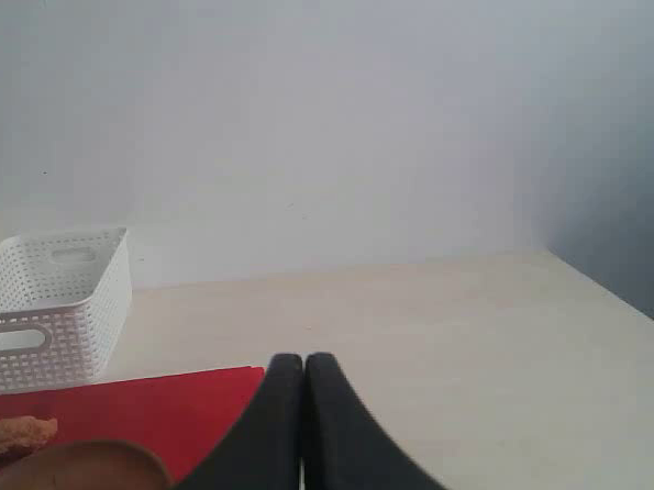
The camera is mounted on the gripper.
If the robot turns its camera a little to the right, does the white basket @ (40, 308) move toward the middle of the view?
no

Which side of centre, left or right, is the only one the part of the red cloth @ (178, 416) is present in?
left

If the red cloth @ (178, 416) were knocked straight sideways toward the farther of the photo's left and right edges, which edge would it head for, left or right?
right

